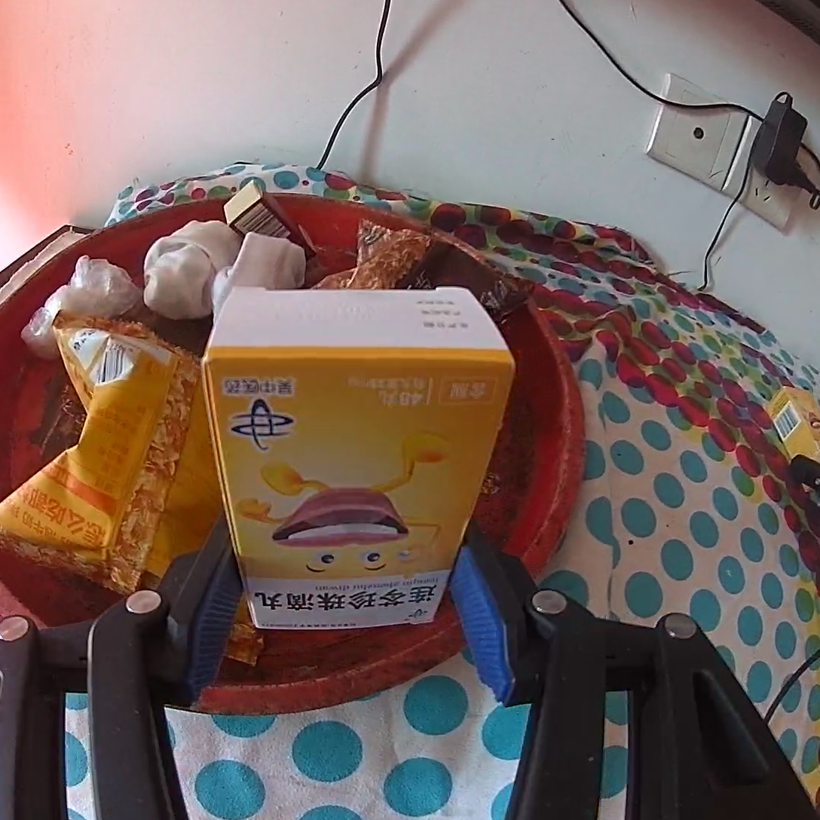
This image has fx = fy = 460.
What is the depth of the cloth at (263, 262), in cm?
25.2
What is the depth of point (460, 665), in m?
0.150
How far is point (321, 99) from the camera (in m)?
0.394
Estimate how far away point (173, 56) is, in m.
0.400
